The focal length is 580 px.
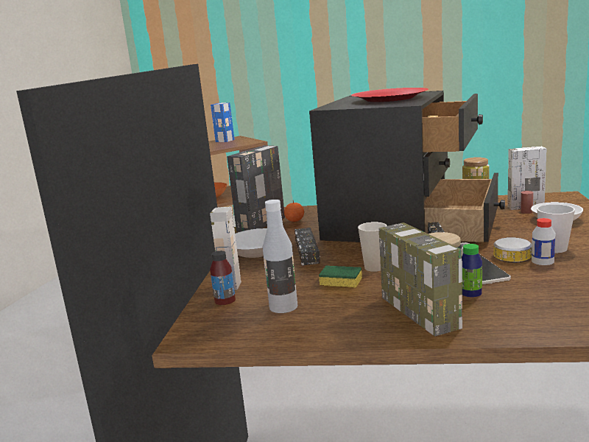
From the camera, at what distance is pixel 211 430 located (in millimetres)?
1822

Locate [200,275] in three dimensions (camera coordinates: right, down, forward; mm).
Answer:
(-292, 170, 1789)

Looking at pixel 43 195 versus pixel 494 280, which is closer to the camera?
pixel 43 195

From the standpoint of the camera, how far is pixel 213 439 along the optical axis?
183.3 centimetres

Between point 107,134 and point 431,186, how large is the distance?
0.799 metres

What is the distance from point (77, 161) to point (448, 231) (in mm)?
902

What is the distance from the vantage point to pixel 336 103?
1623 millimetres

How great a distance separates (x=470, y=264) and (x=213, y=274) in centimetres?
53.7

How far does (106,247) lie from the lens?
1.182m

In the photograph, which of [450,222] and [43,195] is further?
[450,222]

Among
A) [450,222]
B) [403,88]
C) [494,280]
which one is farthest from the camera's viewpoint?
[403,88]

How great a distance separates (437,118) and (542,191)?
502 mm

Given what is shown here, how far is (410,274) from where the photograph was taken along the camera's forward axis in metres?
1.083

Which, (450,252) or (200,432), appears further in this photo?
(200,432)

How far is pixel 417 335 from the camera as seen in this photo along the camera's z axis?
41.41 inches

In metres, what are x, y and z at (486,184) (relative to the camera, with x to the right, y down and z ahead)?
(0.568, -0.108, 1.707)

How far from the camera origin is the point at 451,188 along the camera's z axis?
1.750m

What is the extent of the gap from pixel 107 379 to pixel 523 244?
37.82 inches

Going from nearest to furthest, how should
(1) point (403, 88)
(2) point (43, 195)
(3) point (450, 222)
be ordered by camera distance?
1. (2) point (43, 195)
2. (3) point (450, 222)
3. (1) point (403, 88)

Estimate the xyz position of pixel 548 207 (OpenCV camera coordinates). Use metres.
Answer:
(0.618, -0.033, 1.400)

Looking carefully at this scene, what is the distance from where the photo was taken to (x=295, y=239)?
1602mm

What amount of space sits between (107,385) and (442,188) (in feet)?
3.640

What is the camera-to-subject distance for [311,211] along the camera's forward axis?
1.894 meters
